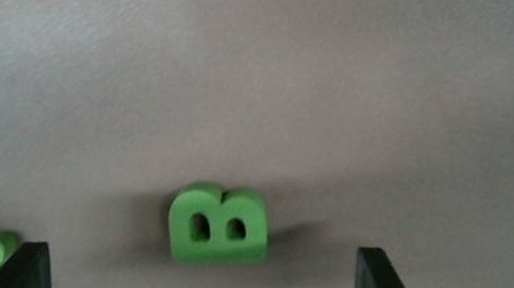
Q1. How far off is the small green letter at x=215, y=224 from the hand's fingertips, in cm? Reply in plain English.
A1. The separation between the fingertips and the small green letter at x=215, y=224 measures 1.5 cm.

